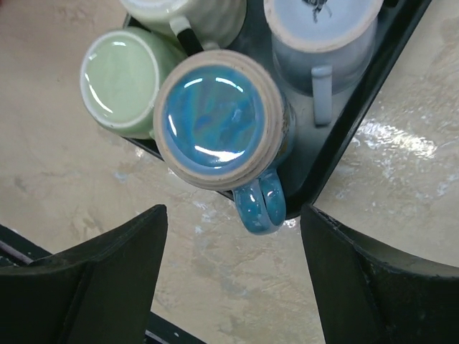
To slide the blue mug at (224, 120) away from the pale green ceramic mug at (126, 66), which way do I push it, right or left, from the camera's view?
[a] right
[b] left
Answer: [a] right
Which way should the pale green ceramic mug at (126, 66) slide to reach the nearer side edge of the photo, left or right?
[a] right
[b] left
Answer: [b] left
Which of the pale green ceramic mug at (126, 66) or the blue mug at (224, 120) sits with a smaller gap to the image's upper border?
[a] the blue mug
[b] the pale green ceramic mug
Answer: [b] the pale green ceramic mug
